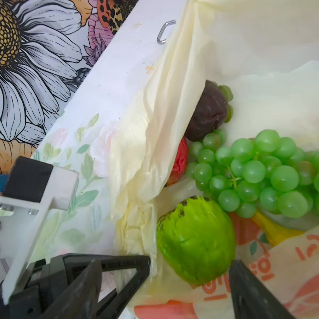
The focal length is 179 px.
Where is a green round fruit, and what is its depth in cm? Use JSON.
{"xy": [194, 240], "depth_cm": 14.5}
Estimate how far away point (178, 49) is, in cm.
15.1
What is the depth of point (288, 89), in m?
0.212
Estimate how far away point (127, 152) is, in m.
0.164
